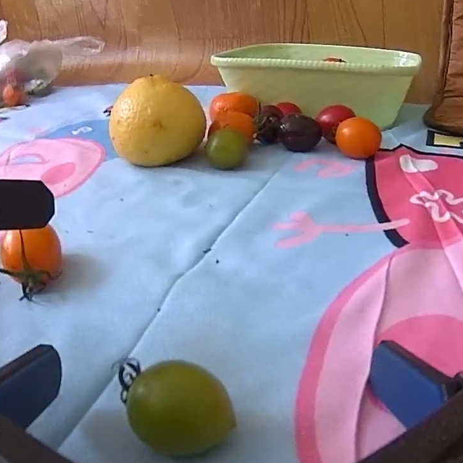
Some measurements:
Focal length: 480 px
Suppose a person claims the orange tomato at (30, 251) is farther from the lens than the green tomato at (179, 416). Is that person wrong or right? right
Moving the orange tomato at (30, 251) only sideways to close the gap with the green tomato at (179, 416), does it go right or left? right
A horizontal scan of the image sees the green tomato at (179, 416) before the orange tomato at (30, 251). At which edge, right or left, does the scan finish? left
